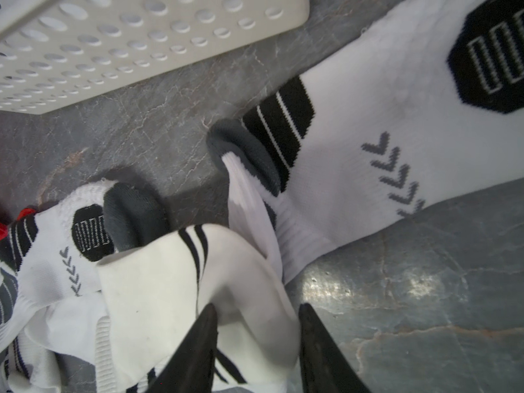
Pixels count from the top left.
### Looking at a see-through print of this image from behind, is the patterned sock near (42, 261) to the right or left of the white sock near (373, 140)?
right

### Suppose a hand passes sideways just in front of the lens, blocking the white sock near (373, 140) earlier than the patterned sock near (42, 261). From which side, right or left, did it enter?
right

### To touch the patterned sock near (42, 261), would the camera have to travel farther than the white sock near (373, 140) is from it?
yes

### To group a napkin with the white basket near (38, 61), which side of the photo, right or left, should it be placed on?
left

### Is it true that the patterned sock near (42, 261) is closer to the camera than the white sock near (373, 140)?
no

